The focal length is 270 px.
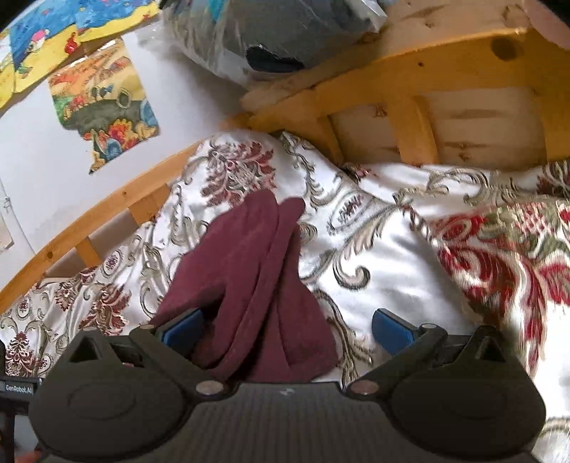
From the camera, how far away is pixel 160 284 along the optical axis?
39.9 cm

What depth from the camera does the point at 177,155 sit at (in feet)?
1.984

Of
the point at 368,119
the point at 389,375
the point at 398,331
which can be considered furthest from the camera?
the point at 368,119

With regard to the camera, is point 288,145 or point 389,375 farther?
point 288,145

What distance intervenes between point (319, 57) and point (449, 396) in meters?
0.346

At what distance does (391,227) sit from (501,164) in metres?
0.190

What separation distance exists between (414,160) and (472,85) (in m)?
0.131

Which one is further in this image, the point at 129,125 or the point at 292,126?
the point at 129,125

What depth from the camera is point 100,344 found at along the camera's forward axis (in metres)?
0.065

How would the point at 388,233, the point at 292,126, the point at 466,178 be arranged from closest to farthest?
the point at 388,233
the point at 466,178
the point at 292,126

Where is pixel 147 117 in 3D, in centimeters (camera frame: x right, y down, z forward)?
(-39.5, -36.4, 59.8)

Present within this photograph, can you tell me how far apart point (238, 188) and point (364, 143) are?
0.224 metres

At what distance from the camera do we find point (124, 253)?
1.793 ft

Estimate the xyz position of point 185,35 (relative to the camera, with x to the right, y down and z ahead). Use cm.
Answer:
(-22.6, -46.1, 40.2)

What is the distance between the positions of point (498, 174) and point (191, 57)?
65.4 cm

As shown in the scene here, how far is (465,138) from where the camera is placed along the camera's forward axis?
9.36 inches

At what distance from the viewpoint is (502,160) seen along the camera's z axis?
0.686ft

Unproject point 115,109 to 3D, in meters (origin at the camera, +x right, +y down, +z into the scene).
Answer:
(-0.483, -0.387, 0.545)

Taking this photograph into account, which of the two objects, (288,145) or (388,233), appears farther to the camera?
(288,145)

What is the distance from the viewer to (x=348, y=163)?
0.376 meters

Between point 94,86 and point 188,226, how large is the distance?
56.3 cm

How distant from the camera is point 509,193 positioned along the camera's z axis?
182 millimetres

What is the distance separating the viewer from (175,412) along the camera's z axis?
46 millimetres
